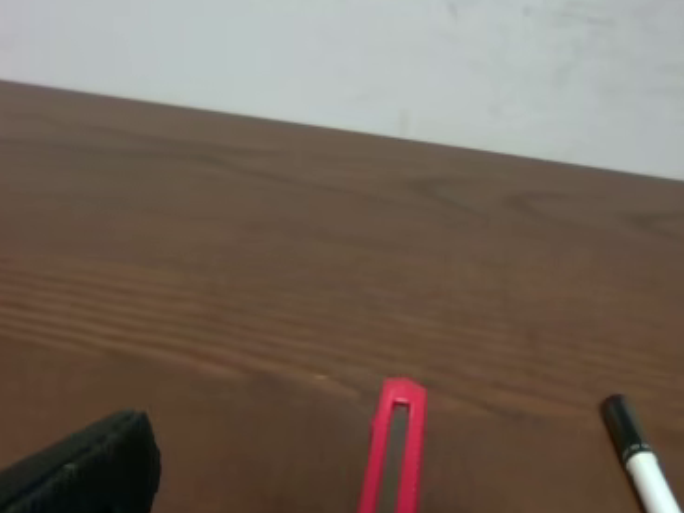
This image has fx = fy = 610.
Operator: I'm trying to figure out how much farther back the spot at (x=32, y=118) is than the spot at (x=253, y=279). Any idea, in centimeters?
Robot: 20.3 cm
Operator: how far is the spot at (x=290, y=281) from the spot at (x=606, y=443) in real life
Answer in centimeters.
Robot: 21.9 cm
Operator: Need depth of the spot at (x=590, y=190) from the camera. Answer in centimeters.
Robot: 54.6 cm
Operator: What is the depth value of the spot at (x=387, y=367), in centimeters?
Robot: 34.7 cm
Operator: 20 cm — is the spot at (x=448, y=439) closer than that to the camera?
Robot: No
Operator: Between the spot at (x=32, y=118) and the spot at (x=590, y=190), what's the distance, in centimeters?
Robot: 53.7 cm
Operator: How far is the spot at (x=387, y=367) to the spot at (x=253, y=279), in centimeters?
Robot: 11.7 cm
